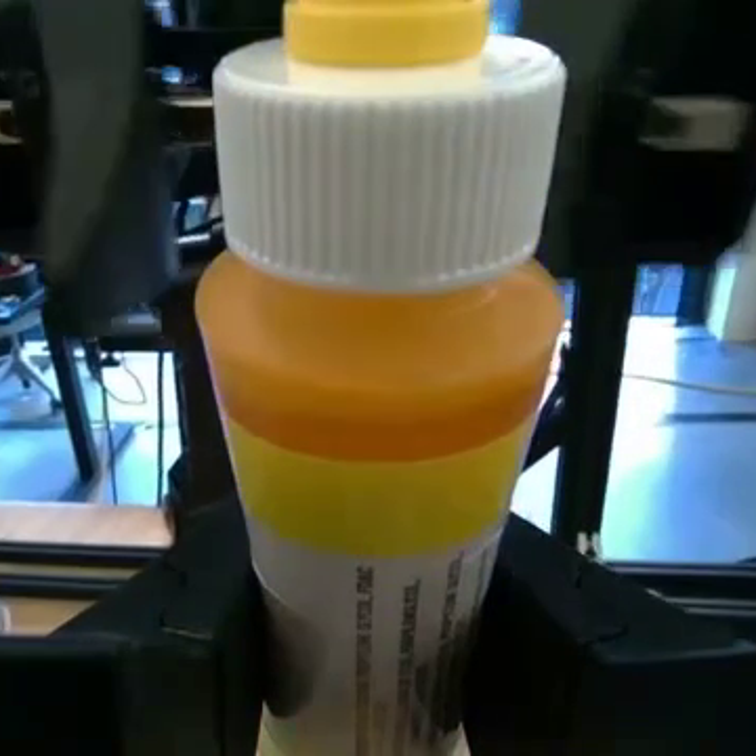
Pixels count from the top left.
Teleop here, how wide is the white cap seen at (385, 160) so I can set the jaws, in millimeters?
A grasp on the white cap seen at (385, 160) requires a jaw opening of about 15 mm.
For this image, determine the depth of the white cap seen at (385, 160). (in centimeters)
The estimated depth of the white cap seen at (385, 160) from the camera is 4.5 cm.
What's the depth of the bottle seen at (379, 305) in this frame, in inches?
The bottle seen at (379, 305) appears at a camera distance of 2.1 in.
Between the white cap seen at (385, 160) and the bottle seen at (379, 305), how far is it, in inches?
The 3D distance between the bottle seen at (379, 305) and the white cap seen at (385, 160) comes to 0.4 in.
